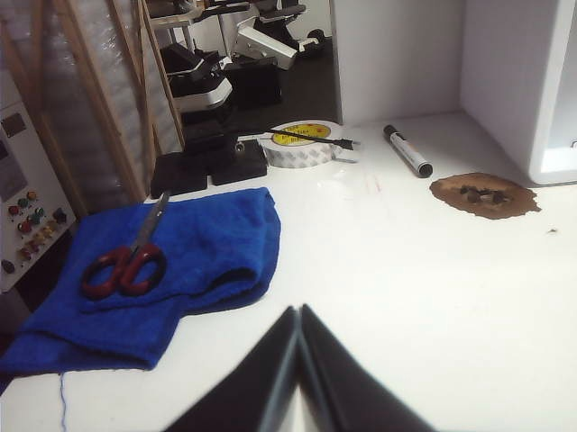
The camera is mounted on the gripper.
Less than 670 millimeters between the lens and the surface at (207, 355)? yes
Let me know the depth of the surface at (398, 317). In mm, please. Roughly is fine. around 321 millimeters
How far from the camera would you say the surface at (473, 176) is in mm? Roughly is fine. around 479 millimeters
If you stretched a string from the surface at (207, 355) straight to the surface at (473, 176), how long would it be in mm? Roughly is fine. around 354 millimeters
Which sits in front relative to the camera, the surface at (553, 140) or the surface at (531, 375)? the surface at (531, 375)
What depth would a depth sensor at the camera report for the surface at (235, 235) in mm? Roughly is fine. around 392 millimeters
